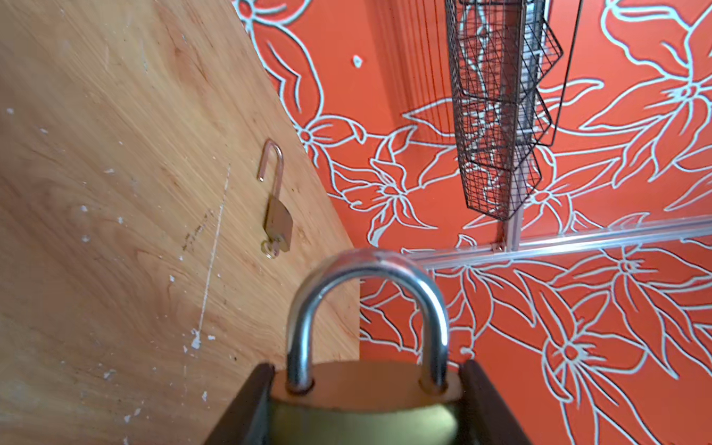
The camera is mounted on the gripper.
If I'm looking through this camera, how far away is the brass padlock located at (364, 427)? 8.0 cm.
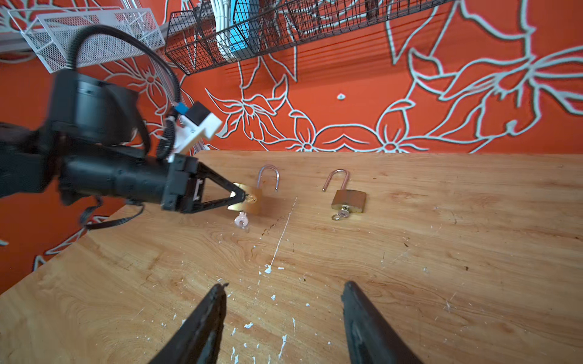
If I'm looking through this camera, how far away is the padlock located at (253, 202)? 36.1 cm.
